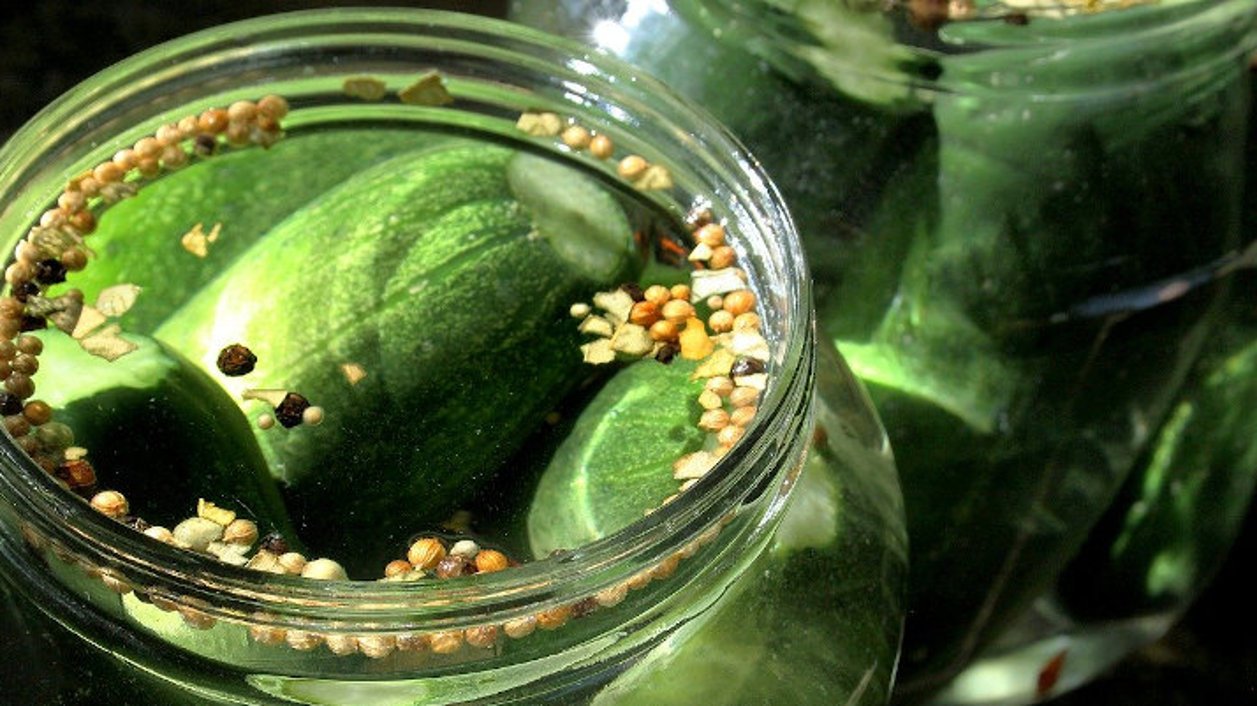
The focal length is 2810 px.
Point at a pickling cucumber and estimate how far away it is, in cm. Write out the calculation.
Location: (412, 330)
Endpoints: (268, 463), (581, 175)
Size in pixels = √((581 − 268)² + (463 − 175)²) = 425 px
Real size ≈ 5.5 cm
Depth = focal length × real size / size in pixels = 2810 × 5.5 / 425 = 36.4 cm
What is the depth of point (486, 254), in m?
0.369
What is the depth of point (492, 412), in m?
0.356
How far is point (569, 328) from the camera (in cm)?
36.7
